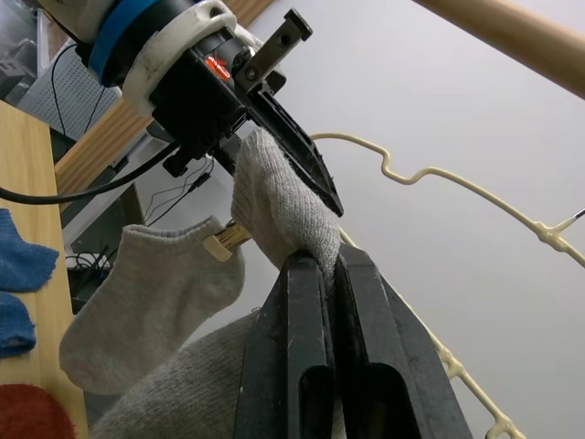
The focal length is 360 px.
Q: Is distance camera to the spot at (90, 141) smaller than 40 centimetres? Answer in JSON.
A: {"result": false}
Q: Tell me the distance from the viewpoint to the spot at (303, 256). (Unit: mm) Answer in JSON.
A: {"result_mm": 86}
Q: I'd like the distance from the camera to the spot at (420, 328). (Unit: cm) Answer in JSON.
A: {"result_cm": 6.8}
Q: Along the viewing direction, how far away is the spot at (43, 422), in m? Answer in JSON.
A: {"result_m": 0.259}
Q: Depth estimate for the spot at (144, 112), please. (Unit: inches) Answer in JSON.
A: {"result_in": 6.2}
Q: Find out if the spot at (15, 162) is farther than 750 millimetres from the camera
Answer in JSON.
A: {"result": false}
